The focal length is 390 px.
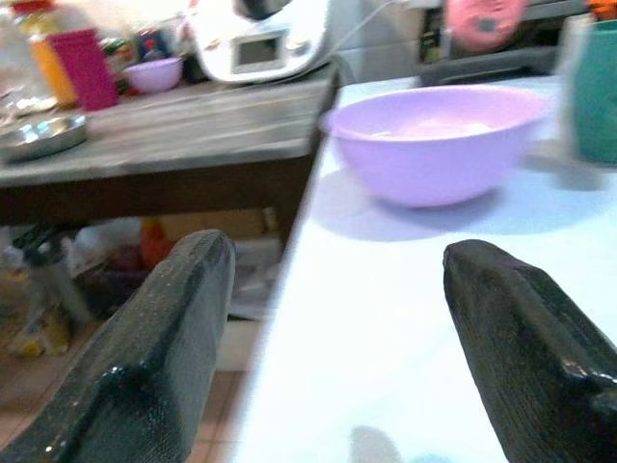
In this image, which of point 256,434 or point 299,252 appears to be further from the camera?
point 299,252

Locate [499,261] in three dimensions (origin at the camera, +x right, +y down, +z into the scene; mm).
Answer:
(39, 8, 80)

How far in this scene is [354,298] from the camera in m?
0.198

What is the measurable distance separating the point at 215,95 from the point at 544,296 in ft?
2.683

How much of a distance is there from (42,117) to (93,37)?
239 millimetres

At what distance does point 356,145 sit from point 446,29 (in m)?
0.497

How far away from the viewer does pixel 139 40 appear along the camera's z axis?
1041 millimetres

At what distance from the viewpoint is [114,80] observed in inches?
38.95

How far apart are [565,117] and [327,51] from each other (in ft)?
2.058

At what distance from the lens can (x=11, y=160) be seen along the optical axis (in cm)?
58.0

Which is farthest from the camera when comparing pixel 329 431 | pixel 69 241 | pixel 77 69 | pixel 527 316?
pixel 69 241

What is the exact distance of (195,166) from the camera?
0.486 meters

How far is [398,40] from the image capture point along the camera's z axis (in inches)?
39.80

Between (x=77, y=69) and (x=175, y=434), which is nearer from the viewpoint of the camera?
(x=175, y=434)

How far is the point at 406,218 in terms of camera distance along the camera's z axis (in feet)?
0.850

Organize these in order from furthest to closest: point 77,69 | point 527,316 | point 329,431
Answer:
1. point 77,69
2. point 329,431
3. point 527,316

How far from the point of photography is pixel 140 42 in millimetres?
1041

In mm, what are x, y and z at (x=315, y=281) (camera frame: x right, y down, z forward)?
(4, 31, 216)

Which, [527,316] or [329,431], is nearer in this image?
[527,316]

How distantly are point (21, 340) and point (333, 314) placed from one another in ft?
4.771

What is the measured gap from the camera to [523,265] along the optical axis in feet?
0.249

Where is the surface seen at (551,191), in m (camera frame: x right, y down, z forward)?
(0.165, -0.023, 0.262)
